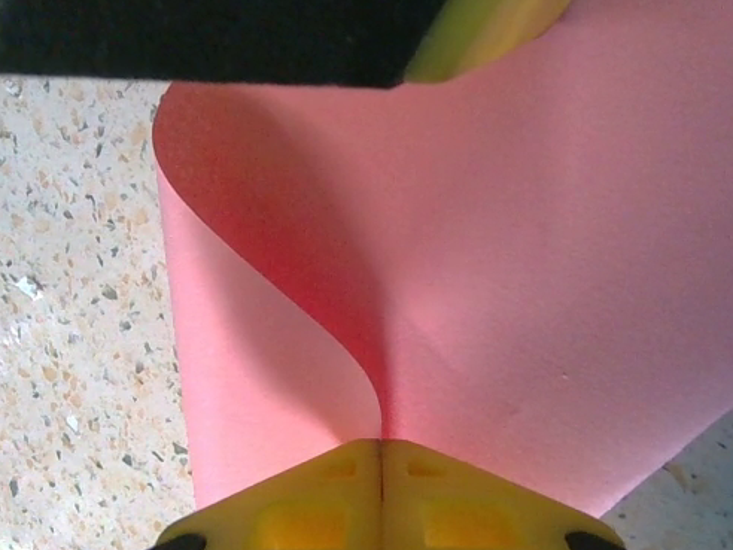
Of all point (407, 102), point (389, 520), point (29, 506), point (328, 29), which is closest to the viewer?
point (328, 29)

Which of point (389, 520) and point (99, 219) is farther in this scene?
point (99, 219)

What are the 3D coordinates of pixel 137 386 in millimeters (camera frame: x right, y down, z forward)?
(-51, 25, 132)

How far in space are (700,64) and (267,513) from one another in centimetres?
7.8

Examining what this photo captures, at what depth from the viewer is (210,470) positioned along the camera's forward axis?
12.2cm

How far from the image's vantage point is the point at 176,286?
11.7cm

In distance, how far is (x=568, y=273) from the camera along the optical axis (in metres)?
0.085

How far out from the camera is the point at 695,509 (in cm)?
8.4

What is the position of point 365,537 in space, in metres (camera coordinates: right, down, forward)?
(0.000, 0.028, 0.064)

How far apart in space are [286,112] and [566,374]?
0.204 feet

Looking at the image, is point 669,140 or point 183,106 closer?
point 669,140

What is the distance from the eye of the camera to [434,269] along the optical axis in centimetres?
9.4

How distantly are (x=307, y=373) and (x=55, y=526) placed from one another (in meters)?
0.099

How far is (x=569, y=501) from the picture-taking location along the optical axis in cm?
9.1

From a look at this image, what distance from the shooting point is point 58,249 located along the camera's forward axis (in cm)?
13.6

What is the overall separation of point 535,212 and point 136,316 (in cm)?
8.8

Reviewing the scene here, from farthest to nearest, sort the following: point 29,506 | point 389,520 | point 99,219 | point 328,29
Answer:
point 29,506 > point 99,219 > point 389,520 > point 328,29

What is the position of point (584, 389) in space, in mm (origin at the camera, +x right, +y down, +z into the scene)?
(33, 17, 87)

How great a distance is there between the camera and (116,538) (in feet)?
0.475

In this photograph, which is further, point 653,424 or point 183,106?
point 183,106

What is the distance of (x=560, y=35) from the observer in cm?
7.9

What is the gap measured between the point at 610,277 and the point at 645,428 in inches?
0.89
